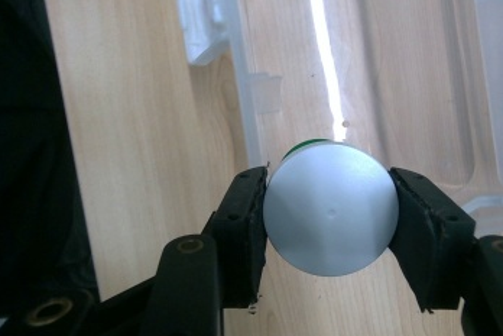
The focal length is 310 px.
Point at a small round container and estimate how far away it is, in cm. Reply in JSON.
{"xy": [330, 207], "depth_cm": 9.1}
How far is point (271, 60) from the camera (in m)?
0.256
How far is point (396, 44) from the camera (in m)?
0.262
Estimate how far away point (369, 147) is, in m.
0.262
